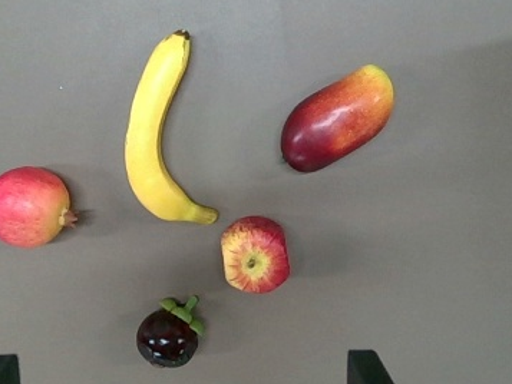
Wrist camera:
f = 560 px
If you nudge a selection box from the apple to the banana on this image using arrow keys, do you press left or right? Left.
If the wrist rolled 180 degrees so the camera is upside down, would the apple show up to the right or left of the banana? Left.
